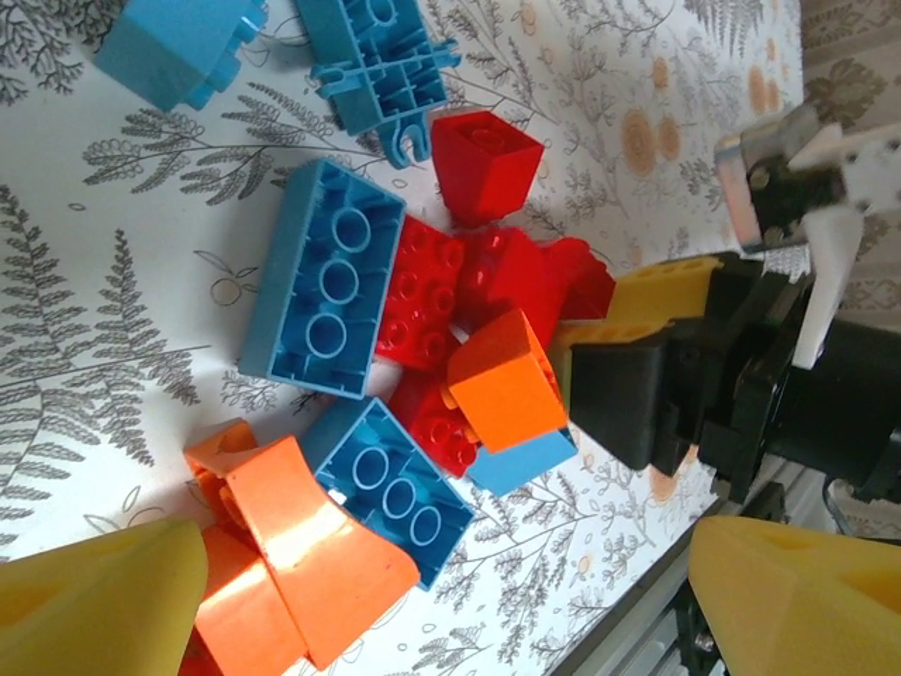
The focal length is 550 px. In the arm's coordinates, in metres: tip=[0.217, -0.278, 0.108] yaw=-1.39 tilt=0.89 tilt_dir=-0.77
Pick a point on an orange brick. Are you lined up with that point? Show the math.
Orange brick: at (303, 551)
Going straight down, the gripper lands at: (289, 479)
Error right in the picture: about 0.003 m
Error up in the picture: about -0.020 m
Picture right, in the arm's axes = (cos(yaw), sin(yaw)) = (cos(-1.39), sin(-1.39)) = (0.180, -0.984)
Picture up, in the arm's axes = (-sin(yaw), cos(yaw)) = (0.984, 0.180)
Move = error right * picture right + error up * picture up = 0.003 * (0.180, -0.984) + (-0.020) * (0.984, 0.180) = (-0.019, -0.007) m
Target = tip + move = (0.217, -0.278) + (-0.019, -0.007) = (0.198, -0.285) m
Length of the move = sqrt((-0.019)^2 + (-0.007)^2) = 0.02025 m
Lined up (within 0.02 m)? 0.02025 >= 0.02, so no
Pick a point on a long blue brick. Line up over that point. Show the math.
Long blue brick: at (331, 275)
Going straight down, the gripper lands at: (289, 479)
Error right in the picture: about 0.019 m
Error up in the picture: about 0.054 m
Picture right, in the arm's axes = (cos(yaw), sin(yaw)) = (cos(-1.39), sin(-1.39)) = (0.180, -0.984)
Picture up, in the arm's axes = (-sin(yaw), cos(yaw)) = (0.984, 0.180)
Move = error right * picture right + error up * picture up = 0.019 * (0.180, -0.984) + 0.054 * (0.984, 0.180) = (0.057, -0.009) m
Target = tip + move = (0.217, -0.278) + (0.057, -0.009) = (0.274, -0.287) m
Length of the move = sqrt(0.057^2 + (-0.009)^2) = 0.058 m
Lined up before the move (within 0.02 m)? 0.058 >= 0.02, so no
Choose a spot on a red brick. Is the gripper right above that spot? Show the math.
Red brick: at (486, 161)
Going straight down, the gripper lands at: (289, 479)
Error right in the picture: about 0.075 m
Error up in the picture: about 0.098 m
Picture right, in the arm's axes = (cos(yaw), sin(yaw)) = (cos(-1.39), sin(-1.39)) = (0.180, -0.984)
Picture up, in the arm's axes = (-sin(yaw), cos(yaw)) = (0.984, 0.180)
Move = error right * picture right + error up * picture up = 0.075 * (0.180, -0.984) + 0.098 * (0.984, 0.180) = (0.110, -0.056) m
Target = tip + move = (0.217, -0.278) + (0.110, -0.056) = (0.327, -0.334) m
Length of the move = sqrt(0.110^2 + (-0.056)^2) = 0.123 m
Lined up (within 0.02 m)? 0.123 >= 0.02, so no
